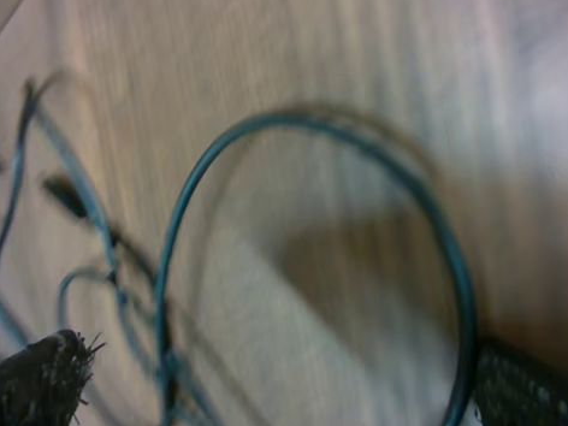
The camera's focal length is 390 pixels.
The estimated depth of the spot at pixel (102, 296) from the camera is 22.1cm.
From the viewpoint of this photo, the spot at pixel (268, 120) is 12.6cm away.
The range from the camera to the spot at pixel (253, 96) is 13.2cm.
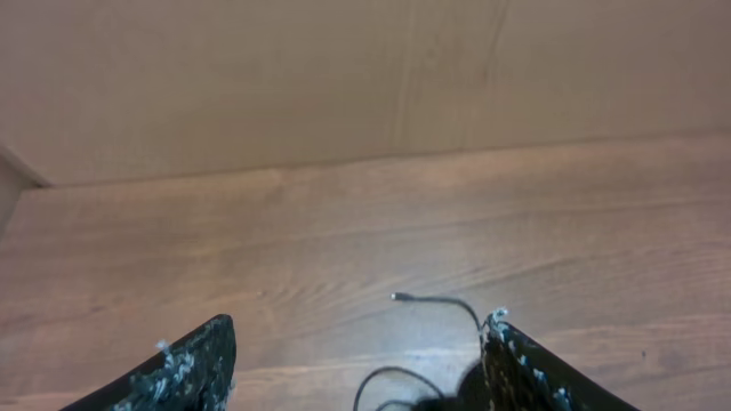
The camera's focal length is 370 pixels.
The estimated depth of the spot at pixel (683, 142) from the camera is 78.5cm.
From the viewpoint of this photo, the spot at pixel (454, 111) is 67.9cm away.
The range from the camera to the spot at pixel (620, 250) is 65.0cm.
